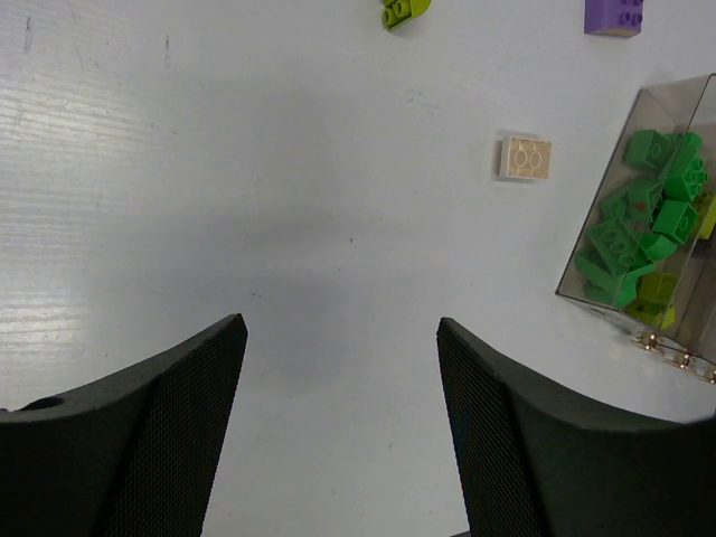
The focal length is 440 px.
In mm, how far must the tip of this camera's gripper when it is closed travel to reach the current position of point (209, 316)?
157

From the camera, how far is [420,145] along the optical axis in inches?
12.74

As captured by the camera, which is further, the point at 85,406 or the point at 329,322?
the point at 329,322

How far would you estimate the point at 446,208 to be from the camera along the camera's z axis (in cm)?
34.4

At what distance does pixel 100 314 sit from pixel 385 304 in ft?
0.624

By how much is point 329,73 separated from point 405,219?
4.52 inches

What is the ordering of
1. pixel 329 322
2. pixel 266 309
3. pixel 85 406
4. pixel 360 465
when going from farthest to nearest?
1. pixel 360 465
2. pixel 329 322
3. pixel 266 309
4. pixel 85 406

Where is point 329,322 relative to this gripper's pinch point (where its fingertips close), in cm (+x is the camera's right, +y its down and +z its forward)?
(-1.3, 1.9, 16.8)

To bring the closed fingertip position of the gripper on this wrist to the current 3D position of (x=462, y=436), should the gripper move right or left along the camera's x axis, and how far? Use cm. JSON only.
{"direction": "right", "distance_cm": 3.4}

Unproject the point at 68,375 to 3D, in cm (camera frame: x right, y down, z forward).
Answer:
(-16.6, 6.0, 25.0)

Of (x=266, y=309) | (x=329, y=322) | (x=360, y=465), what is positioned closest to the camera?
(x=266, y=309)

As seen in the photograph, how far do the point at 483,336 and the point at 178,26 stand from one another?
32.2 centimetres

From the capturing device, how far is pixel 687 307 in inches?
20.71

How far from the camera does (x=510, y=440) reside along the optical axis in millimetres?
80

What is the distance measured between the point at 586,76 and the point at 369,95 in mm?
220

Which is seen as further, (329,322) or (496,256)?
(496,256)

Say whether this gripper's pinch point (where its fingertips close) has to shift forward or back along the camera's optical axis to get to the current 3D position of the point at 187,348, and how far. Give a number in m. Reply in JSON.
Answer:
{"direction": "back", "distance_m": 0.039}

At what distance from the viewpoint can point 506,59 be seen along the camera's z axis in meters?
0.344

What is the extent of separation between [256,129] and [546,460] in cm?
25.3

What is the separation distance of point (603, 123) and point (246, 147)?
1.097 ft

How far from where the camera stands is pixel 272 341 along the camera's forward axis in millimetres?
301

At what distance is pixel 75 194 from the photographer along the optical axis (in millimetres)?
236

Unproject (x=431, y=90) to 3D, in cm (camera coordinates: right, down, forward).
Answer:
(5.5, -13.3, 31.9)

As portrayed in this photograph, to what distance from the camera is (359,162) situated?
1.000ft

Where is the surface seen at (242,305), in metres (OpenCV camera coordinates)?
(-0.075, 0.023, 0.287)

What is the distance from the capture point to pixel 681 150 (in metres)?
0.408

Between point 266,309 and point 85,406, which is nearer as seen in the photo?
point 85,406
